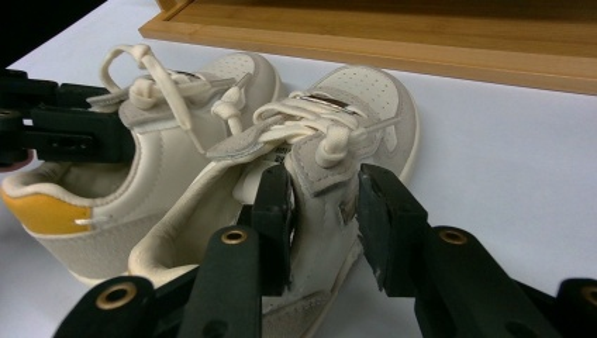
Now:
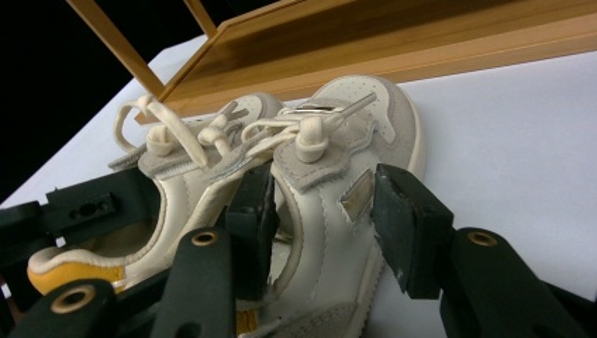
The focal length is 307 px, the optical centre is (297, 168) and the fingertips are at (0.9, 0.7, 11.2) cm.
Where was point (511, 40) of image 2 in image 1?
[531, 63]
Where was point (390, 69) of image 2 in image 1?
[411, 57]
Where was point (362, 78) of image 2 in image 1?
[376, 73]
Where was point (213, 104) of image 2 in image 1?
[225, 39]
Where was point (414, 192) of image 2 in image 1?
[393, 191]
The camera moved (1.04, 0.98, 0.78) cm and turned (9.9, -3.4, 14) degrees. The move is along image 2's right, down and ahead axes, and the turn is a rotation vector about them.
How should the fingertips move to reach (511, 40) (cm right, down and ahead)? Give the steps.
Same point in image 1: (531, 63)
Lens distortion: small
Without the rotation = (531, 63) rotated by (-9.9, 3.4, -14) degrees = (520, 62)
Disparity in y = 62 - 40 = 22 px
Pixels from centre = 62 - 168 = -106 px
Depth = (focal length · move down - pixels from centre · move ahead) / disparity = (307 · 0.98 - (-106) · 0.78) / 22 = (300.86 - (-82.68)) / 22 = 383.54 / 22 = 17.4 cm
Right of the camera = (x - centre x) · depth / focal length = (511 - 297) · 17.4 / 307 = 12.1 cm
Down from the camera = (y - centre y) · depth / focal length = (40 - 168) · 17.4 / 307 = -7.3 cm
From the fingertips = (right, down, depth) - fingertips = (12.1, -7.3, 17.4) - (0.9, 0.7, 11.2) = (11.2, -8.0, 6.2) cm
Between the fingers? no
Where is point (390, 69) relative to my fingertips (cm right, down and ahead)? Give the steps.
Same point in image 1: (411, 57)
Lens distortion: small
Without the rotation = (411, 57) rotated by (-9.9, 3.4, -14) degrees = (402, 87)
Disparity in y = 87 - 69 = 18 px
Pixels from centre = 87 - 168 = -81 px
Depth = (focal length · move down - pixels from centre · move ahead) / disparity = (307 · 0.98 - (-81) · 0.78) / 18 = (300.86 - (-63.18)) / 18 = 364.04 / 18 = 20.2 cm
Right of the camera = (x - centre x) · depth / focal length = (390 - 297) · 20.2 / 307 = 6.1 cm
Down from the camera = (y - centre y) · depth / focal length = (69 - 168) · 20.2 / 307 = -6.5 cm
From the fingertips = (right, down, depth) - fingertips = (6.1, -6.5, 20.2) - (0.9, 0.7, 11.2) = (5.2, -7.2, 9.0) cm
Between the fingers? no
